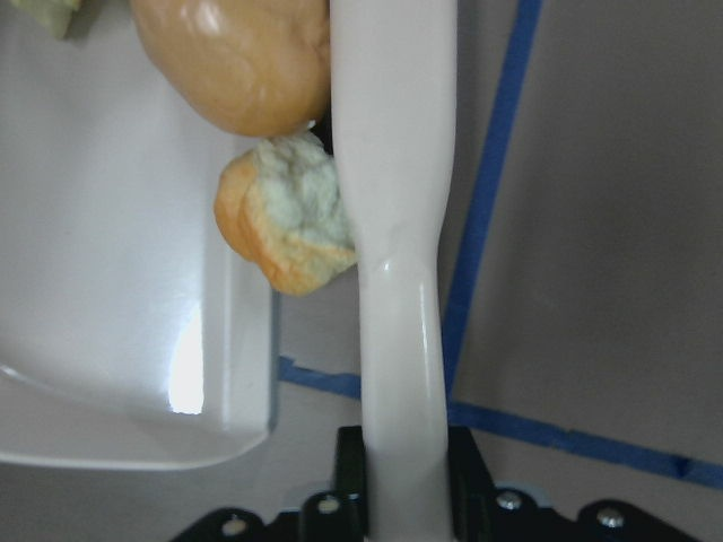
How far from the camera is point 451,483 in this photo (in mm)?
139

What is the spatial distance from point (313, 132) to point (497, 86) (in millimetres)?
81

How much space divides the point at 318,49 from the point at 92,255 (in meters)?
0.13

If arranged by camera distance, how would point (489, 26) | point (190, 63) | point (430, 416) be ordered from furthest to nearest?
point (489, 26), point (190, 63), point (430, 416)

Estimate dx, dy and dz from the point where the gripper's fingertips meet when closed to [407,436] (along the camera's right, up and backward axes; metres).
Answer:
(-0.001, 0.016, 0.028)

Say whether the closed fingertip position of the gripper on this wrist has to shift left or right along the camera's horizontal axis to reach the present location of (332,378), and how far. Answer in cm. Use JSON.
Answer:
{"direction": "left", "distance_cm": 2.5}

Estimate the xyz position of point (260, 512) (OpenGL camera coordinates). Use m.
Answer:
(-0.044, -0.104, -0.225)

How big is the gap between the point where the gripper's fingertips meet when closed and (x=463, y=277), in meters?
0.09

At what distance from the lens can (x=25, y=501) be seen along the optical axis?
227 mm

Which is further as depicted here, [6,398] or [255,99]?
[6,398]

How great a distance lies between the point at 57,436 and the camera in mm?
227

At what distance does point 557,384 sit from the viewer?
8.79 inches

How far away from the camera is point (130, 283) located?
226mm

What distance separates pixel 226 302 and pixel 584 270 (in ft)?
0.50

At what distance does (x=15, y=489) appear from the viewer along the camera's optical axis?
227 mm

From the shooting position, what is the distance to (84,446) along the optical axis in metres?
0.23

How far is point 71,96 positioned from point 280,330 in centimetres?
13.6

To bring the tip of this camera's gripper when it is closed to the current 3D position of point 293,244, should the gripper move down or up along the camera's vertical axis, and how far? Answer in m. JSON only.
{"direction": "up", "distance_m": 0.067}

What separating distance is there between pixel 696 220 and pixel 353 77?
0.552 feet

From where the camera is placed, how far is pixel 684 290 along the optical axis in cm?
22.3

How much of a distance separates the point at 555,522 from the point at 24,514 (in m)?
0.23

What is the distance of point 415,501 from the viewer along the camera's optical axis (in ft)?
0.43

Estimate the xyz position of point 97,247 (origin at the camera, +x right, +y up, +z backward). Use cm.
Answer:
(-11.5, 1.0, -22.7)

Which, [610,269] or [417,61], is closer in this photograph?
[417,61]

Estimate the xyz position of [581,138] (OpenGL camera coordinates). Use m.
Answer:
(0.092, 0.056, -0.223)

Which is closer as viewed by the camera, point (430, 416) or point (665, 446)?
point (430, 416)

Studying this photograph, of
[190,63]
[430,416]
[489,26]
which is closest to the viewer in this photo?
[430,416]
